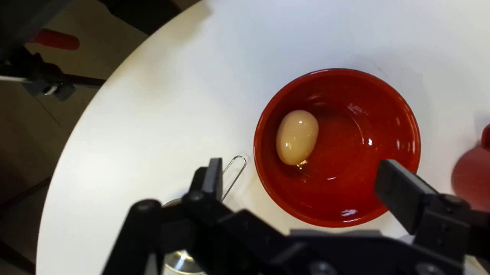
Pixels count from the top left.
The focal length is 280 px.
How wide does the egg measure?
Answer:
0.048 metres
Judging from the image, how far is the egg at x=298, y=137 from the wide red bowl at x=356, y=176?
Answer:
0.087 metres
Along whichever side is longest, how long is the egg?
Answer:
0.067 metres
